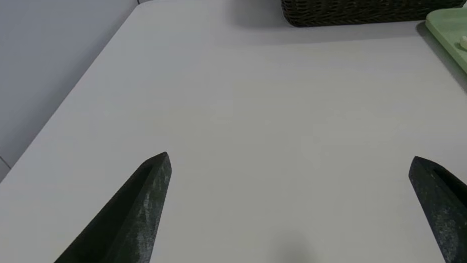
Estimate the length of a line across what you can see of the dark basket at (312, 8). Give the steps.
Physical size ≈ 20.2 cm
Edge pixels: (283, 9), (437, 9)
Size in the image = 437 − 283 = 154 px
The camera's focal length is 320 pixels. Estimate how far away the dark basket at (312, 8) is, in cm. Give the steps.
Distance = focal length × physical size / size in the image = 320 × 20.2 / 154 = 42.0 cm
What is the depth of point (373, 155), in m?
0.26
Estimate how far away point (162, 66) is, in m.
0.39
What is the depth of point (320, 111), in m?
0.30
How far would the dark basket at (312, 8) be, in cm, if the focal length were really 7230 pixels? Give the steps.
Distance = focal length × physical size / size in the image = 7230 × 20.2 / 154 = 948.4 cm
